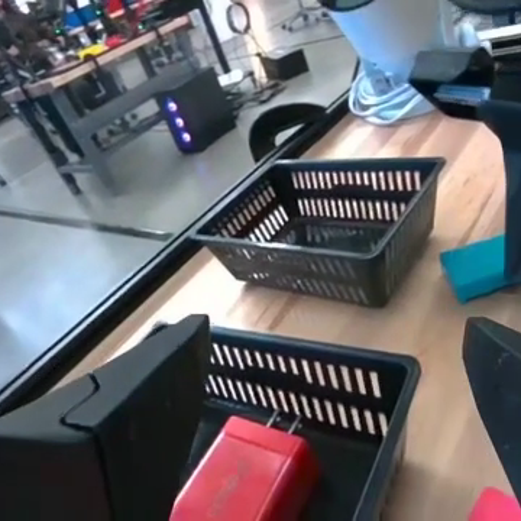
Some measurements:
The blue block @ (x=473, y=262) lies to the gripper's right.
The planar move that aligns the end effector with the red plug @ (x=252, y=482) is 1.2 inches to the left and 3.8 inches down.
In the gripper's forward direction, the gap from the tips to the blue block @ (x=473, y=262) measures 6.5 inches.
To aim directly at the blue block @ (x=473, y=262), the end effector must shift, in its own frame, down.
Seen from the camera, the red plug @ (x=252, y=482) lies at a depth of 7.6 inches.
